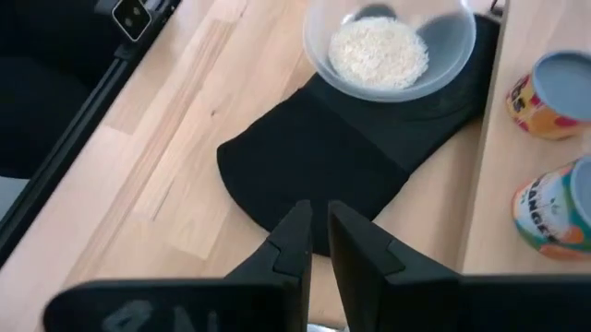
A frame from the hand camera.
Determine the distance from the point at (18,305) to the point at (126,197). I need it in metres. Reply in plain English.
Somewhere around 0.133 m.
what is distance of the point at (363,37) to the camera
I need it in metres. Reply in plain English.
Roughly 0.322 m from the viewpoint.
Estimate how far from the lens the point at (18,305) is. I need it in metres. Reply in plain English.
0.278 m, roughly.
Identify whichever of the point at (126,197) and the point at (319,316) lies farther from the camera. Reply in plain English.
The point at (126,197), it's more distant.
Using depth, how far is the point at (363,37) from the point at (319,316)? I need it in metres. Reply in plain English.
Best guess: 0.280 m.
depth from camera for the point at (452,38)
I need it in metres. Reply in plain English.
Roughly 0.283 m from the viewpoint.
Estimate how far from the lens the point at (460,45) is. I need it in metres. Reply in plain English.
The depth is 0.270 m.
How far into the scene is the point at (134,276), counting from the camera? I need it in metres. Reply in plain English.
I'd estimate 0.278 m.
